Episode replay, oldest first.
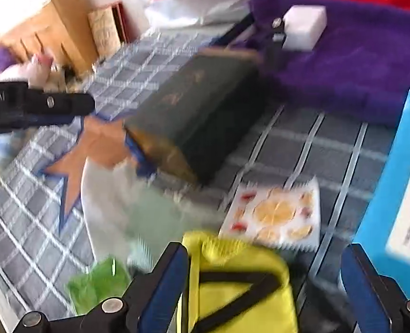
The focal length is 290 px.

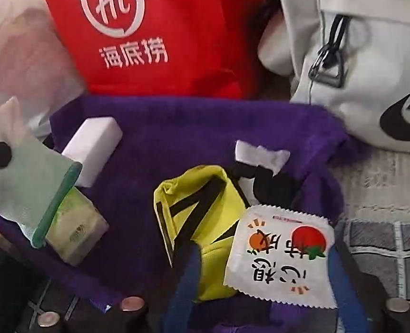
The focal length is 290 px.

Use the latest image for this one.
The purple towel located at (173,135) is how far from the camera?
Approximately 12.3in.
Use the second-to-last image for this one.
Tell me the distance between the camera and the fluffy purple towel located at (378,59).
Approximately 10.9in.
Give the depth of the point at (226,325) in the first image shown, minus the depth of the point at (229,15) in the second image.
-3.3in.
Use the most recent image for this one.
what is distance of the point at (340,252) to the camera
Approximately 3.8in.
